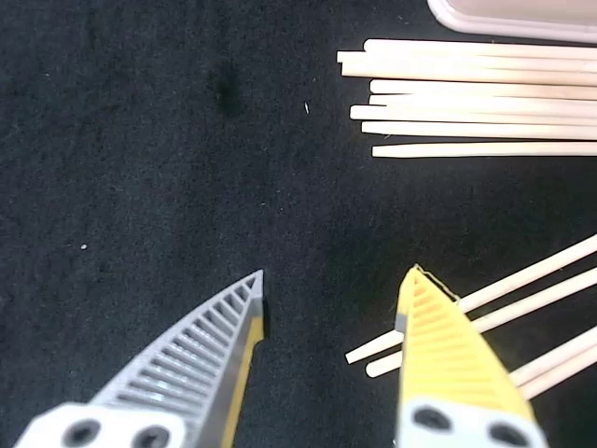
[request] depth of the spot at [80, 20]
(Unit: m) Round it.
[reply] 0.20 m.
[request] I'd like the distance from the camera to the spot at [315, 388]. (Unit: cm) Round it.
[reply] 18 cm.
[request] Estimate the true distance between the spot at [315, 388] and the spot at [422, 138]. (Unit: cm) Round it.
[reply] 12 cm.
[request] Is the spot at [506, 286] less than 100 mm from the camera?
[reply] No.
